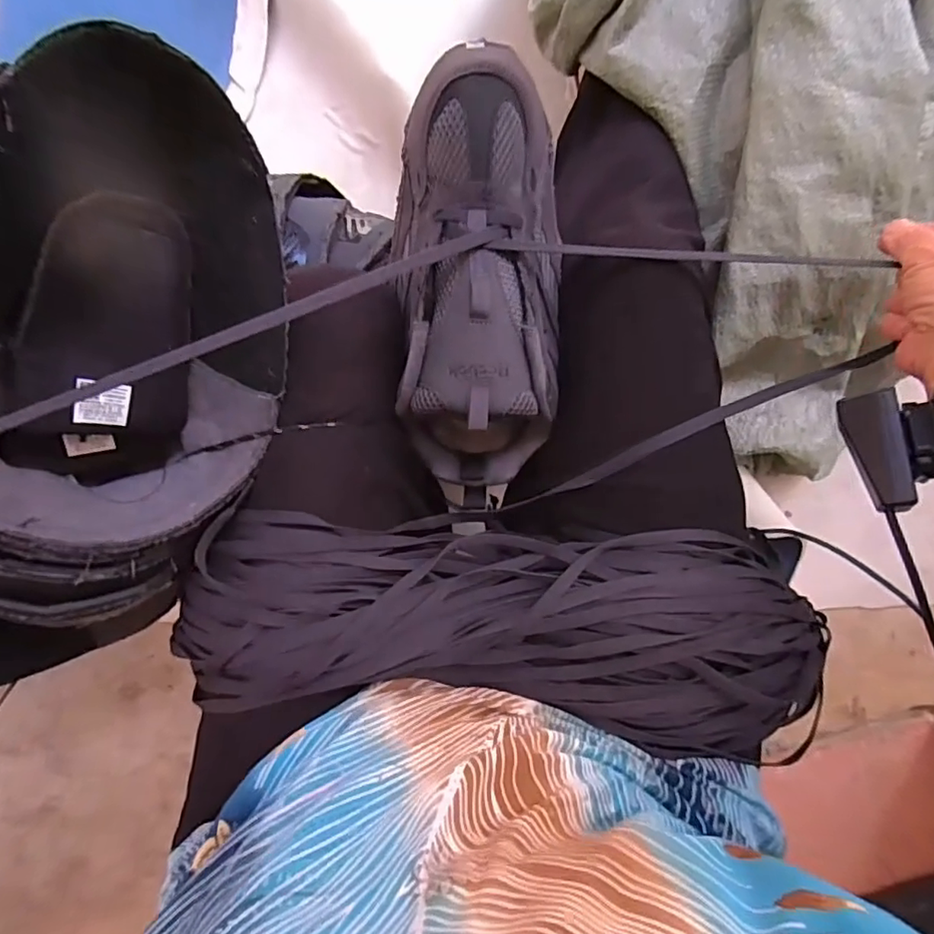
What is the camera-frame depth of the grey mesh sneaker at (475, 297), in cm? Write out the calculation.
Opposite edges: (463, 44), (481, 508)
Real span across the line of sight ≈ 28.9 cm
Apparent span = √((481 − 463)² + (508 − 44)²) = 464 px
Focal length ≈ 560 px
Distance from the camera = focal length × real span ÷ apparent span = 560 × 28.9 ÷ 464 = 34.9 cm
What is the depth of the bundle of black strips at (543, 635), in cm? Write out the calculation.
Opposite edges: (178, 614), (825, 651)
Real span across the line of sight ≈ 37.9 cm
Apparent span = √((825 − 178)² + (651 − 614)²) = 648 px
Distance from the camera = focal length × real span ÷ apparent span = 560 × 37.9 ÷ 648 = 32.8 cm
